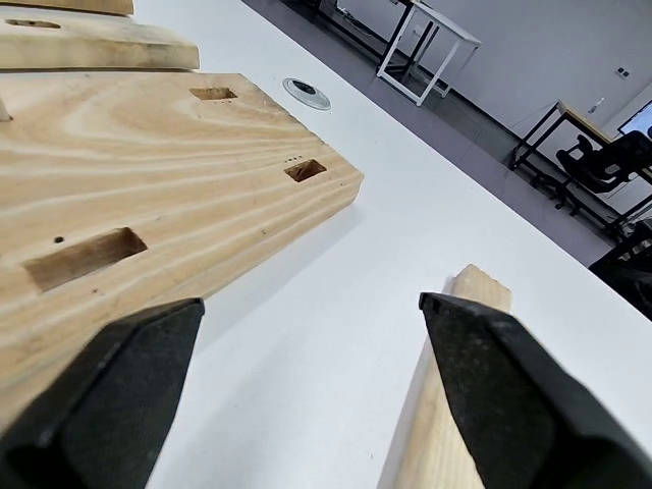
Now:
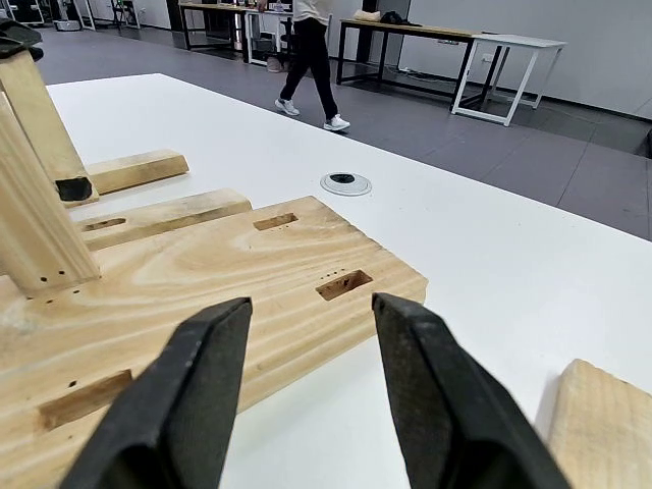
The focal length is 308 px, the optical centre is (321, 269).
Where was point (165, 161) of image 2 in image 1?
out of view
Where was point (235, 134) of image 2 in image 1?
out of view
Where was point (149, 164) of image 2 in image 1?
out of view
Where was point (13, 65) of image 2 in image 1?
out of view
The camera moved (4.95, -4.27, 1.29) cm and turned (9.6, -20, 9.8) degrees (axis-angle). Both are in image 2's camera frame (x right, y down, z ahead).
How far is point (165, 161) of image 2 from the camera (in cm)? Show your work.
Match in image 1: out of view, so can't triangulate
Depth by eye ≈ 31.7 cm
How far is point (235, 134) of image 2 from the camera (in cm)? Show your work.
Match in image 1: out of view, so can't triangulate
Depth by eye ≈ 42.1 cm
